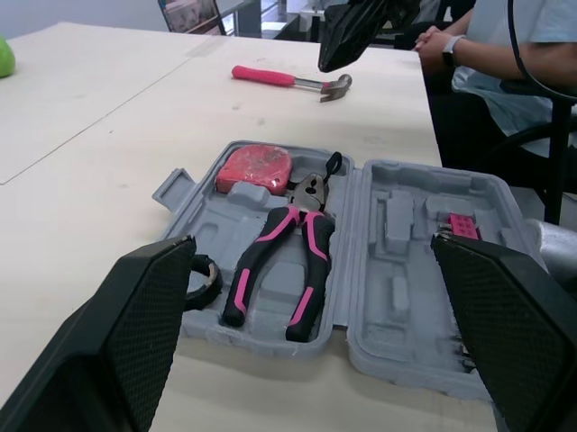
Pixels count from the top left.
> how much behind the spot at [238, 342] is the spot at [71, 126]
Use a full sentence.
The distance from the camera to the spot at [71, 126] minus the distance to the spot at [238, 342] comes out to 8.8 in.
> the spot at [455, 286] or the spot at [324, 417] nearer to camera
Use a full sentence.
Between the spot at [455, 286] and the spot at [324, 417], the lens is nearest to the spot at [455, 286].
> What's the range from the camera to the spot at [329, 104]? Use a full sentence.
The distance from the camera to the spot at [329, 104] comes out to 18.5 in.
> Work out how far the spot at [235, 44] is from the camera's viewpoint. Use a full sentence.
From where the picture was taken, the spot at [235, 44] is about 27.5 in away.
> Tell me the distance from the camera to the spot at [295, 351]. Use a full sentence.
In this image, the depth of the spot at [295, 351] is roughly 7.0 in.
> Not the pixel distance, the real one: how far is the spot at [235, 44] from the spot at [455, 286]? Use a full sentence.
The direct distance between the spot at [235, 44] and the spot at [455, 286] works out to 28.4 in.
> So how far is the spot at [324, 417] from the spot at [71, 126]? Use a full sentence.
The spot at [324, 417] and the spot at [71, 126] sit about 16.2 in from each other.
